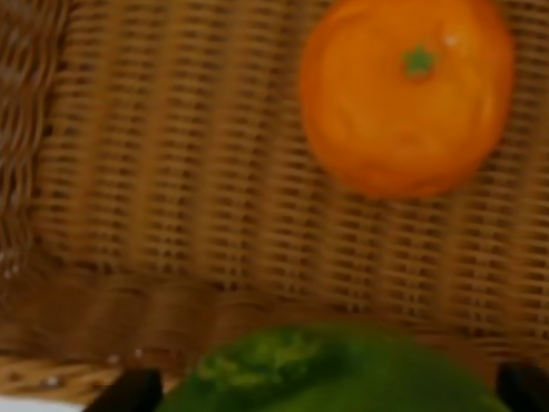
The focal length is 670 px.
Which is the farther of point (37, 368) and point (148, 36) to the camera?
point (148, 36)

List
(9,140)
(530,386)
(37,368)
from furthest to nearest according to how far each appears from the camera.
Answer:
(9,140) > (37,368) > (530,386)

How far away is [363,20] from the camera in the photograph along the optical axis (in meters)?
0.239

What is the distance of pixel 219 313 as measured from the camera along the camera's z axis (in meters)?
0.246

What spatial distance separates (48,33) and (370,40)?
0.127 m

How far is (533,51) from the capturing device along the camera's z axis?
0.264m

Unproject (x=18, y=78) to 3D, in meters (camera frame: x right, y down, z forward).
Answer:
(-0.098, -0.049, 0.267)

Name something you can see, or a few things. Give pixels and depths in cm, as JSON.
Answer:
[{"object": "orange", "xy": [409, 74], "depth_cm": 23.6}]

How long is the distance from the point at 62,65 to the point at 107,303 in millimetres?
99

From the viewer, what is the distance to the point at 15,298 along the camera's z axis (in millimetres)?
243

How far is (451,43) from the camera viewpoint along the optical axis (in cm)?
23.5

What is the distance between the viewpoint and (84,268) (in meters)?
0.266

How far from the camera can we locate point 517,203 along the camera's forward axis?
26.1 centimetres

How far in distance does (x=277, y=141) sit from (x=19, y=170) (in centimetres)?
10.0

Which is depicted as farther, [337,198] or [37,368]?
[337,198]

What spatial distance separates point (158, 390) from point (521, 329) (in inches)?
7.17

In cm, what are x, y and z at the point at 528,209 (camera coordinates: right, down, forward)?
(10.0, 0.2, 26.1)

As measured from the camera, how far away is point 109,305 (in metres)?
0.244
